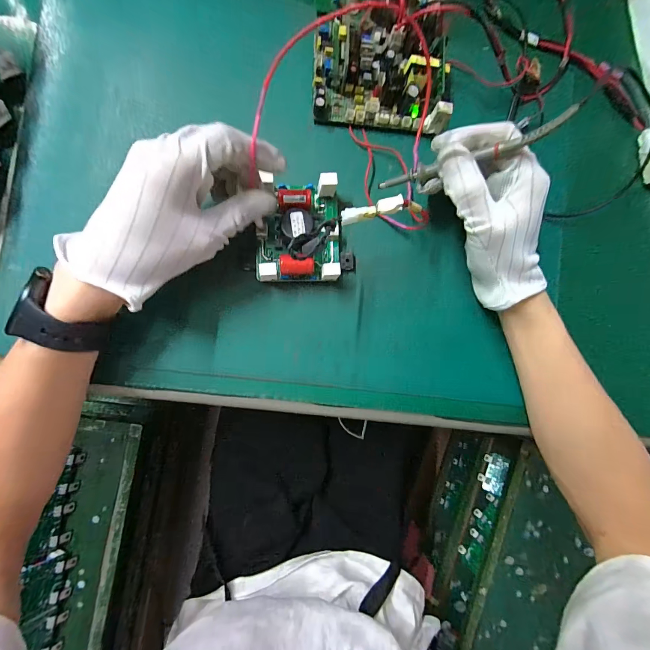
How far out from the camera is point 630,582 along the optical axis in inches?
9.44

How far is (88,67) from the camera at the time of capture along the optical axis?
0.269 m

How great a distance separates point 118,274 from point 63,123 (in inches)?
6.84

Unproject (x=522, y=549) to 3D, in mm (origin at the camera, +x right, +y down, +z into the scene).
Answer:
(414, 471, 679)

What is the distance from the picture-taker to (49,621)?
53.8 cm

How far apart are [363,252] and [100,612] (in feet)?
2.456

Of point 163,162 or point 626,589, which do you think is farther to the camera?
point 626,589

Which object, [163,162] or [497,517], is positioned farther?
[497,517]

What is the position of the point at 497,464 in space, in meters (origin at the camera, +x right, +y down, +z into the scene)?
(0.413, 0.334, 0.775)

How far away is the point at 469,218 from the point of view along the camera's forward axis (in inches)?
9.21

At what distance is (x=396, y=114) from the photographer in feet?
0.985

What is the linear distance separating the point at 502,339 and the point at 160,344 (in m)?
0.305

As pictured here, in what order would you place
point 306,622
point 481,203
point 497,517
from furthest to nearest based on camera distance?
point 497,517
point 306,622
point 481,203

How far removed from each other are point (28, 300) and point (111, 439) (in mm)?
488

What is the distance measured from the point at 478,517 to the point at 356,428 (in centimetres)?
61.6

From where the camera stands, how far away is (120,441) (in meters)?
0.585

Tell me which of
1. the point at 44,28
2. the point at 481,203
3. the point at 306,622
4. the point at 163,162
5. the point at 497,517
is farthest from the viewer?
the point at 497,517

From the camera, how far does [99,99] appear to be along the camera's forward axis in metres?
0.272

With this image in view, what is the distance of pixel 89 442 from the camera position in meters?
0.573

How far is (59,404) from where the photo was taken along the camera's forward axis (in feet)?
0.784

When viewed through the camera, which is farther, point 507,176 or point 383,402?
point 383,402

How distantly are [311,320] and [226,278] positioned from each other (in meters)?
0.083

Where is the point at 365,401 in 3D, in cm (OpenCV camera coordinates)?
(3.7, 6.9, 29.4)
